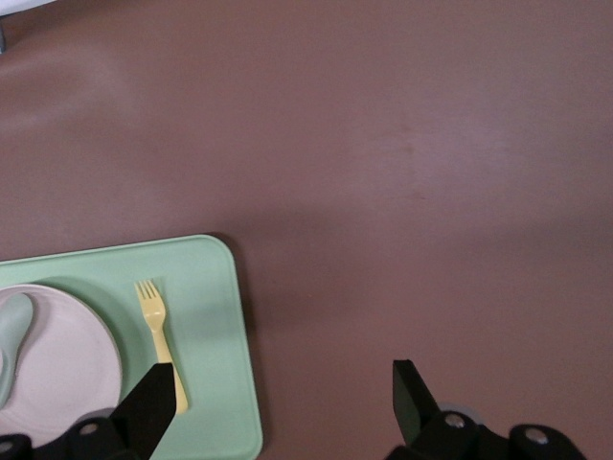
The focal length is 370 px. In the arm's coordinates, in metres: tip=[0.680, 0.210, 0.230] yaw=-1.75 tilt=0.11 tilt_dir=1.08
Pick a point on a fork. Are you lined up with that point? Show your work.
Fork: pixel (151, 304)
Going straight down, the gripper lands at: (318, 269)
Error right in the picture ≈ -0.186 m
Error up in the picture ≈ -0.039 m
Picture right, in the arm's axes = (cos(yaw), sin(yaw)) = (cos(-1.75), sin(-1.75)) = (-0.178, -0.984)
Picture up, in the arm's axes = (-sin(yaw), cos(yaw)) = (0.984, -0.178)
Move = error right × picture right + error up × picture up = -0.186 × (-0.178, -0.984) + (-0.039) × (0.984, -0.178) = (-0.005, 0.190) m
Goal = tip + move = (0.680, 0.210) + (-0.005, 0.190) = (0.675, 0.400) m
Distance to move = √((-0.005)² + 0.190²) = 0.190 m
Lined up (within 0.02 m)? 0.190 ≥ 0.02, so no
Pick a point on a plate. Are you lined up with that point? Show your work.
Plate: pixel (69, 364)
Going straight down, the gripper lands at: (318, 269)
Error right in the picture ≈ -0.288 m
Error up in the picture ≈ -0.111 m
Picture right, in the arm's axes = (cos(yaw), sin(yaw)) = (cos(-1.75), sin(-1.75)) = (-0.178, -0.984)
Picture up, in the arm's axes = (-sin(yaw), cos(yaw)) = (0.984, -0.178)
Move = error right × picture right + error up × picture up = -0.288 × (-0.178, -0.984) + (-0.111) × (0.984, -0.178) = (-0.058, 0.303) m
Goal = tip + move = (0.680, 0.210) + (-0.058, 0.303) = (0.622, 0.513) m
Distance to move = √((-0.058)² + 0.303²) = 0.309 m
Lined up (within 0.02 m)? 0.309 ≥ 0.02, so no
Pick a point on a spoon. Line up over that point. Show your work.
Spoon: pixel (17, 309)
Going straight down, the gripper lands at: (318, 269)
Error right in the picture ≈ -0.321 m
Error up in the picture ≈ -0.039 m
Picture right, in the arm's axes = (cos(yaw), sin(yaw)) = (cos(-1.75), sin(-1.75)) = (-0.178, -0.984)
Picture up, in the arm's axes = (-sin(yaw), cos(yaw)) = (0.984, -0.178)
Move = error right × picture right + error up × picture up = -0.321 × (-0.178, -0.984) + (-0.039) × (0.984, -0.178) = (0.019, 0.323) m
Goal = tip + move = (0.680, 0.210) + (0.019, 0.323) = (0.699, 0.533) m
Distance to move = √(0.019² + 0.323²) = 0.324 m
Already lined up (within 0.02 m)? 0.324 ≥ 0.02, so no
